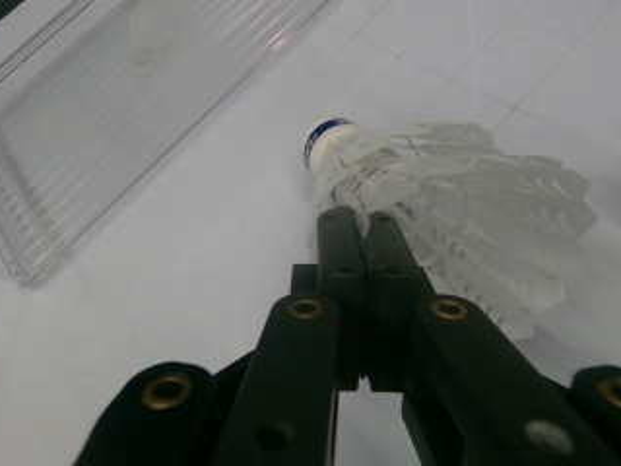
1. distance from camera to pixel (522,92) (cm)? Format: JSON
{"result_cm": 16.5}
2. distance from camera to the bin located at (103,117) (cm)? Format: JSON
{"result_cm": 24.4}
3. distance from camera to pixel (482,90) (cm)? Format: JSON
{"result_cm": 17.2}
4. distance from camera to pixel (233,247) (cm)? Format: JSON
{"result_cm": 17.7}
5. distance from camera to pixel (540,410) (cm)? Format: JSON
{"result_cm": 5.0}
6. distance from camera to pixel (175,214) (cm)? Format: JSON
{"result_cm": 19.6}
